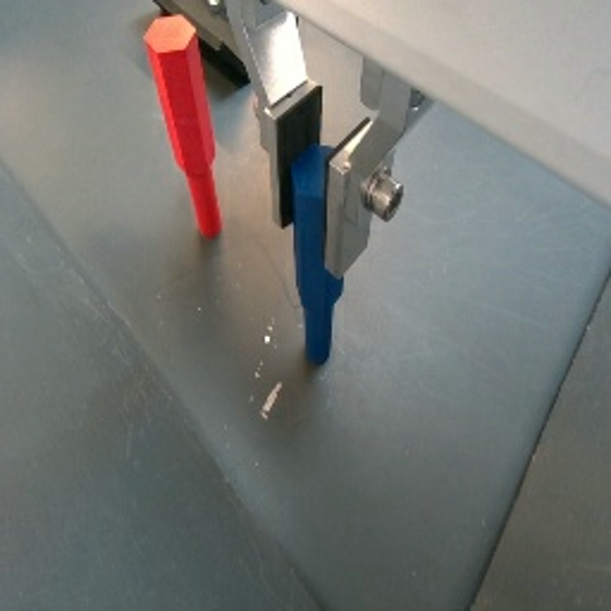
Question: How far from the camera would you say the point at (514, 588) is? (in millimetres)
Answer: It's roughly 156 mm from the lens.

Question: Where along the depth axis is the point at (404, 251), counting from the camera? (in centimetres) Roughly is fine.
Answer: Depth: 24 cm.

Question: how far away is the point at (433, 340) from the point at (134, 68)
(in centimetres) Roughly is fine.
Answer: Somewhere around 29 cm.

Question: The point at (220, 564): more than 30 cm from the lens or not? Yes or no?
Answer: no

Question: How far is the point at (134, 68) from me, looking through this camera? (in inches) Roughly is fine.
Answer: It's about 12 in away.

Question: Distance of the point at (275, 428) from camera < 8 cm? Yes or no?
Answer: no

